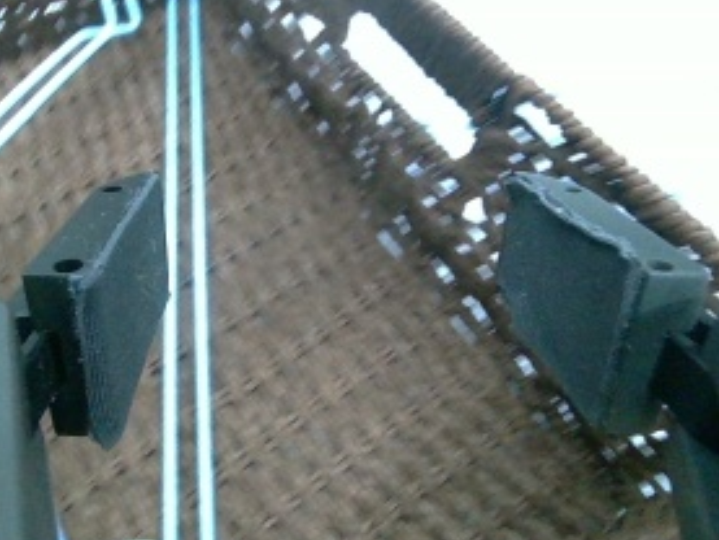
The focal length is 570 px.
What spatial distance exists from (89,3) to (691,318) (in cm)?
34.1

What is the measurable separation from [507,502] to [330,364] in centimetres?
8.9

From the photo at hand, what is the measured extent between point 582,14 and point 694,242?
0.934ft

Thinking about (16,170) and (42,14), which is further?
(42,14)

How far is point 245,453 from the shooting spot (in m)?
0.220

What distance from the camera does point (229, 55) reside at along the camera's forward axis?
313 mm

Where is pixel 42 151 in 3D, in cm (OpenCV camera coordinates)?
(-15.8, -5.9, 26.4)

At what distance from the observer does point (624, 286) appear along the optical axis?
85 millimetres

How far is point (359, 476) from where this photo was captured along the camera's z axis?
225mm

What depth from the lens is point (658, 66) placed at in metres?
0.380

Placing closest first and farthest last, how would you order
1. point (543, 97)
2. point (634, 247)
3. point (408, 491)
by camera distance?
1. point (634, 247)
2. point (543, 97)
3. point (408, 491)

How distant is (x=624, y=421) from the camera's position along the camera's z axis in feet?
0.294

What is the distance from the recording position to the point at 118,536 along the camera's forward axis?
198 mm

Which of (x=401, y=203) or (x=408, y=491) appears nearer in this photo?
(x=408, y=491)

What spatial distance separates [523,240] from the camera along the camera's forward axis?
111 millimetres

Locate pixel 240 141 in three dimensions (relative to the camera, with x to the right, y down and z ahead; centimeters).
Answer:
(-6.3, -6.7, 28.9)

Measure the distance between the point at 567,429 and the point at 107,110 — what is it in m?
0.269

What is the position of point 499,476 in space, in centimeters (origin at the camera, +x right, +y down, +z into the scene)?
(5.6, 8.4, 23.7)

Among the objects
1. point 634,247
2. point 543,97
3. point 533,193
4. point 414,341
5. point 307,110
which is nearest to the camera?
point 634,247

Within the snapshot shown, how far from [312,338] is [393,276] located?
5.0 cm

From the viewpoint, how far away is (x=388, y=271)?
0.886 feet

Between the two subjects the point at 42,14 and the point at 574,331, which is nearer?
the point at 574,331

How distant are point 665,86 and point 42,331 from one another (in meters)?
0.398
